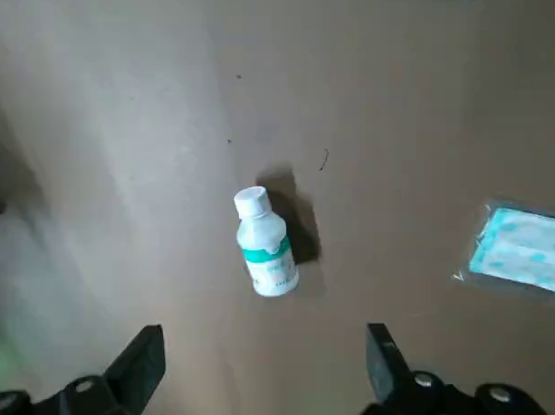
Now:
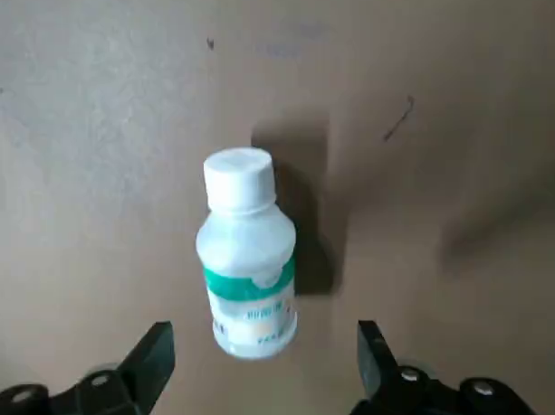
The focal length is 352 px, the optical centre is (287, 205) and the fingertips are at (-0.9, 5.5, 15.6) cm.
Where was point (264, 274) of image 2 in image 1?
[271, 246]
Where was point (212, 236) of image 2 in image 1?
[243, 231]
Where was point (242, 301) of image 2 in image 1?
[262, 262]
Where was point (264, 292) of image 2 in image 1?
[273, 256]
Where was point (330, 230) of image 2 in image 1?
[306, 221]
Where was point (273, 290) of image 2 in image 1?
[278, 255]
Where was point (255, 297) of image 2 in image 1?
[269, 260]
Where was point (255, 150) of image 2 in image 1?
[257, 187]
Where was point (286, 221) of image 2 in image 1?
[279, 219]
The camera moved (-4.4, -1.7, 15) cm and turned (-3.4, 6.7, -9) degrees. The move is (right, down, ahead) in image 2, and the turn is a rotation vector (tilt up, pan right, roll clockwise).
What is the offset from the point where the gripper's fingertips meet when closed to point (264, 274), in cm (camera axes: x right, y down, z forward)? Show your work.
Same point in image 1: (271, 246)
Lens distortion: small
Without the rotation = (271, 246) rotated by (3.4, -6.7, 9) degrees = (225, 219)
Parallax in y = 219 - 274 = -55 px
Pixels from centre = 219 - 205 = 14 px
Depth = (focal length * move down - pixels from centre * move ahead) / parallax = (352 * (-1.7) - 14 * 15) / (-55) = (-598.4 - 210) / (-55) = -808.4 / (-55) = 14.7 cm
Right of the camera = (x - centre x) * depth / focal length = (264 - 287) * 14.7 / 352 = -1.0 cm
Down from the camera = (y - centre y) * depth / focal length = (274 - 205) * 14.7 / 352 = 2.9 cm
From the fingertips = (right, down, depth) - fingertips = (-1.0, 2.9, 14.7) - (-0.9, 5.5, 15.6) = (-0.1, -2.6, -0.9) cm
Between the fingers? no
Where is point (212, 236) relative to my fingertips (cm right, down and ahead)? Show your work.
Same point in image 1: (243, 231)
Lens distortion: small
Without the rotation = (243, 231) rotated by (3.4, -6.7, 9) degrees = (199, 200)
Parallax in y = 200 - 236 = -36 px
Pixels from centre = 200 - 205 = -5 px
Depth = (focal length * move down - pixels from centre * move ahead) / parallax = (352 * (-1.7) - (-5) * 15) / (-36) = (-598.4 - (-75)) / (-36) = -523.4 / (-36) = 14.5 cm
Right of the camera = (x - centre x) * depth / focal length = (212 - 287) * 14.5 / 352 = -3.1 cm
Down from the camera = (y - centre y) * depth / focal length = (236 - 205) * 14.5 / 352 = 1.3 cm
From the fingertips = (right, down, depth) - fingertips = (-3.1, 1.3, 14.5) - (-0.9, 5.5, 15.6) = (-2.2, -4.2, -1.1) cm
Between the fingers? no
